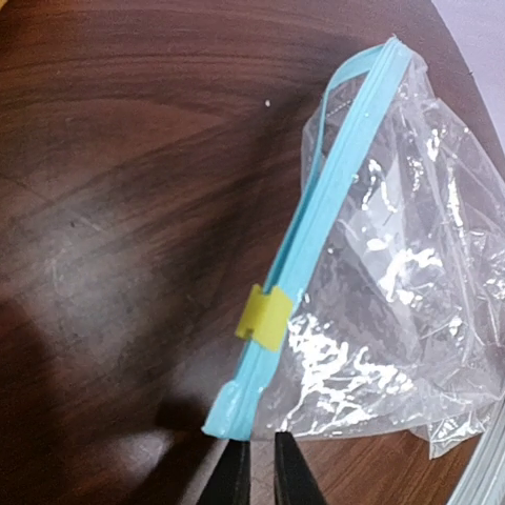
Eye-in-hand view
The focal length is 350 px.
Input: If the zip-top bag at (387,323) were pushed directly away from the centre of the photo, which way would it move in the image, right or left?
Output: right
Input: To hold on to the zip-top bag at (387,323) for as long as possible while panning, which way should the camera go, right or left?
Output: right
